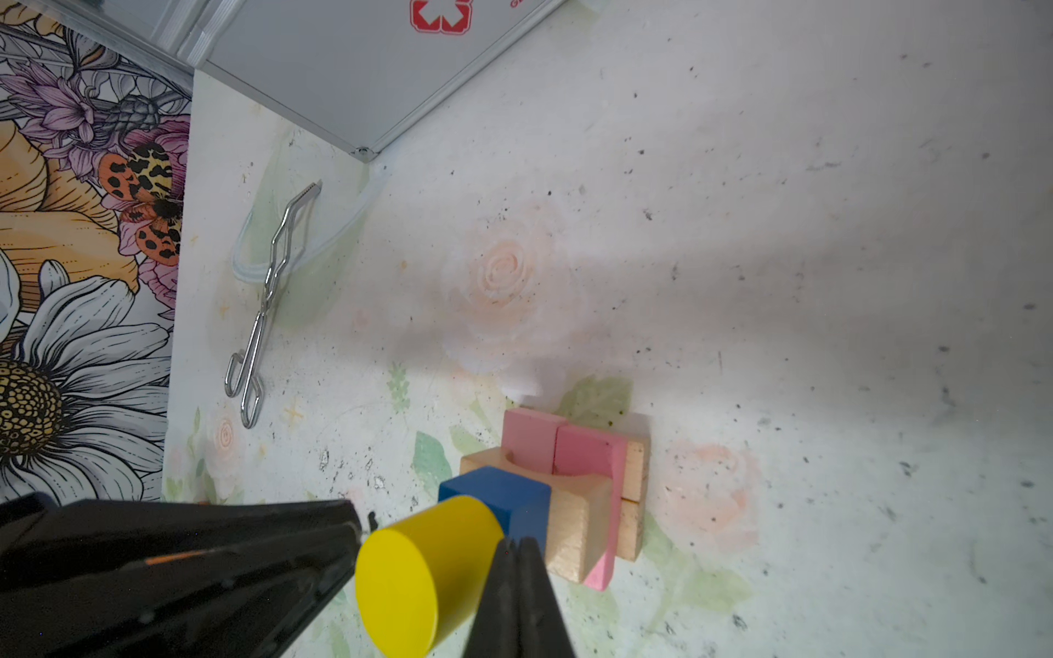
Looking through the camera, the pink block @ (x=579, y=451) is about sixteen centimetres away.
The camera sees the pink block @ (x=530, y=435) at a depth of eighteen centimetres.
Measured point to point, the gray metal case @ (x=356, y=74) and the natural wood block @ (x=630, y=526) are twenty-eight centimetres apart.
